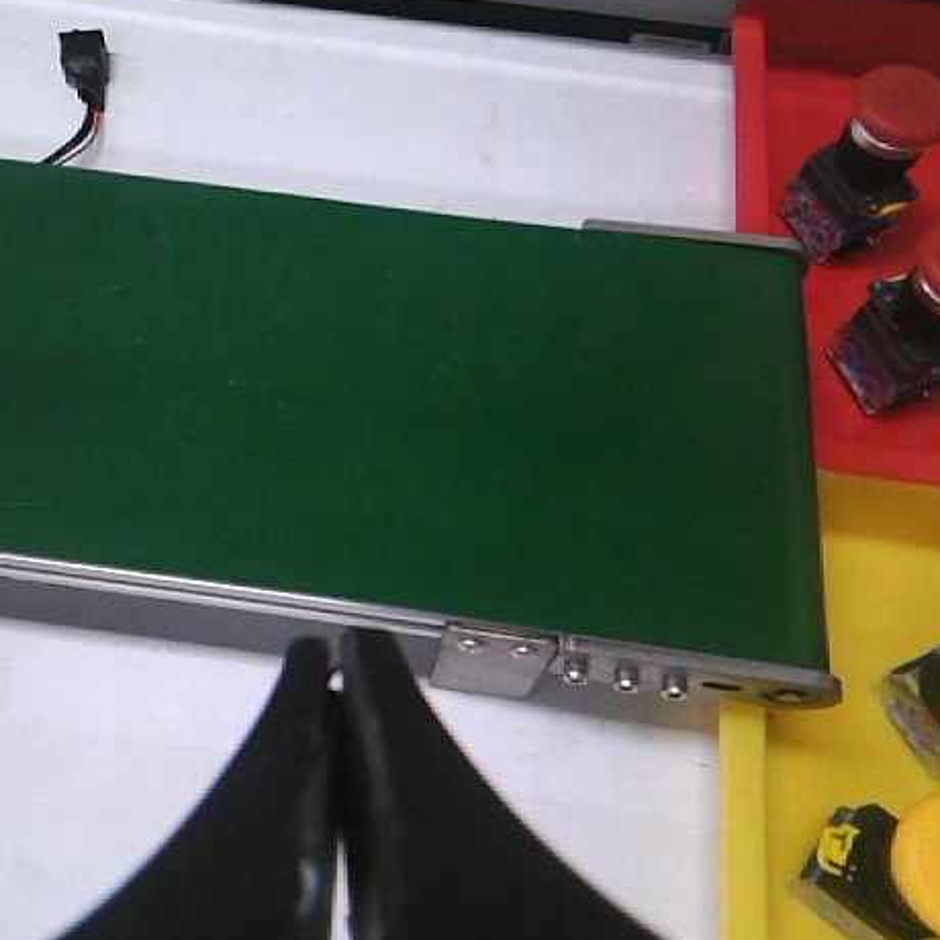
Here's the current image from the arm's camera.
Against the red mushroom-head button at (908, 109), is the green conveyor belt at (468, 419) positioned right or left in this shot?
left
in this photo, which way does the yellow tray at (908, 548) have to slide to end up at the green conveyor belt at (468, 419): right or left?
left
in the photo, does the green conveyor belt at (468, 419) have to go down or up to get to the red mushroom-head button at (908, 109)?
up
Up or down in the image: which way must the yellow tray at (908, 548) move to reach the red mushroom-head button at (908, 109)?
up
